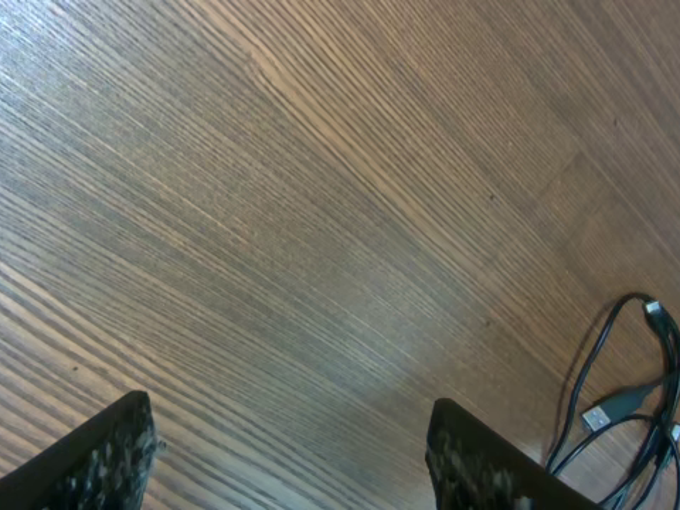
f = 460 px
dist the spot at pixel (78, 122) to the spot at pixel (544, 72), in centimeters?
Best guess: 22.5 cm.
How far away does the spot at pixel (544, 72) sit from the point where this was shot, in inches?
9.8 in or so.
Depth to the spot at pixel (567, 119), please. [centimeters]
The camera is 26.0 cm from the spot at pixel (567, 119).
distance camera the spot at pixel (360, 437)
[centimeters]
It's 24.8 cm away.
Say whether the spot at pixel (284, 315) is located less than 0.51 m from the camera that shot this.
Yes.
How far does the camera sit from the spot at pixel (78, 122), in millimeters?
It's 168 mm away.
